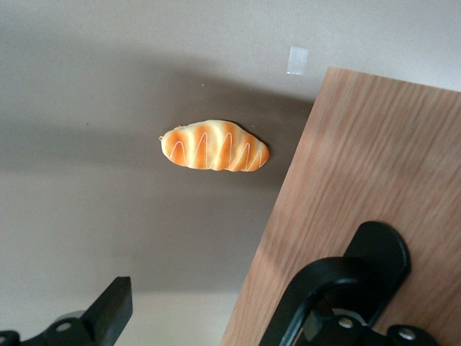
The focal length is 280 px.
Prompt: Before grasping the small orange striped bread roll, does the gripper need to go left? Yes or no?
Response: yes

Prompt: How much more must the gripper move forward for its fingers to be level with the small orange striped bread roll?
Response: 7 inches

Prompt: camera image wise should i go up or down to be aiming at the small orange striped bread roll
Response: up

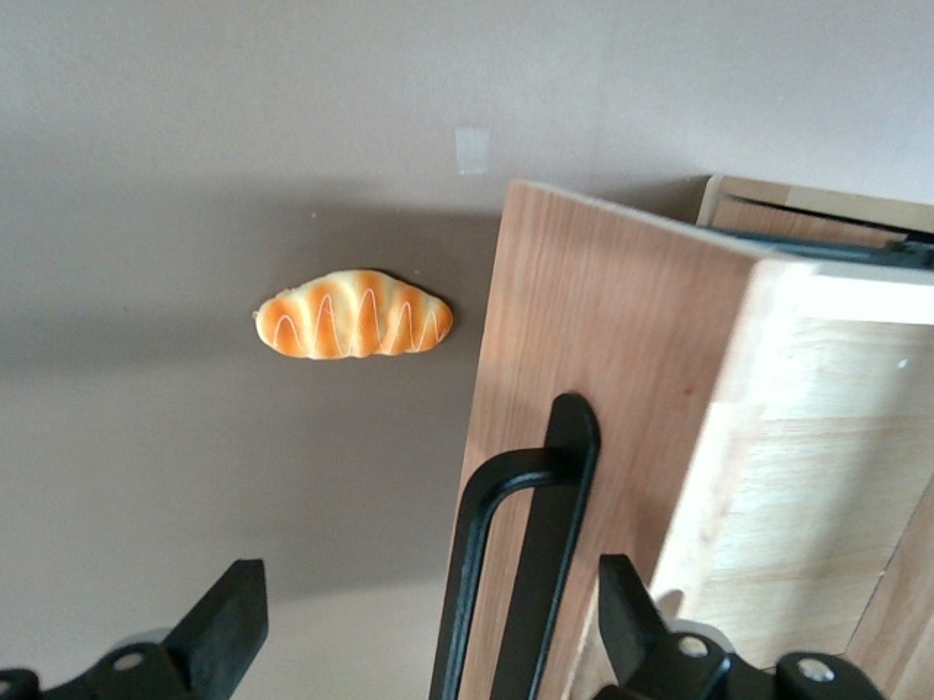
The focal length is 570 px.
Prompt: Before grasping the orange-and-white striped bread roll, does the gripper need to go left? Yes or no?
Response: yes

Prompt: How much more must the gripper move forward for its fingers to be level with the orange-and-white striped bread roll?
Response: 9 inches

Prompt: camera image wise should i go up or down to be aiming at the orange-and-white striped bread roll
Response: up

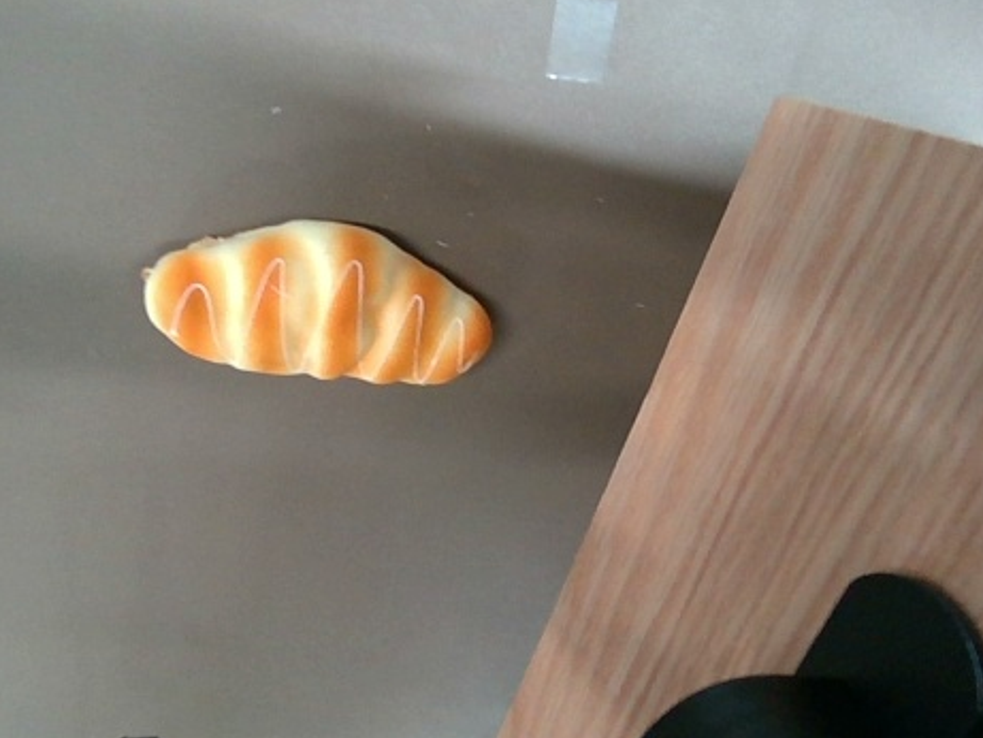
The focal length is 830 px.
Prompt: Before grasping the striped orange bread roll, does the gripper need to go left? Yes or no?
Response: yes

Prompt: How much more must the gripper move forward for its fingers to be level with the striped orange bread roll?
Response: 6 inches

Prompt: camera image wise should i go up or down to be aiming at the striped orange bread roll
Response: up

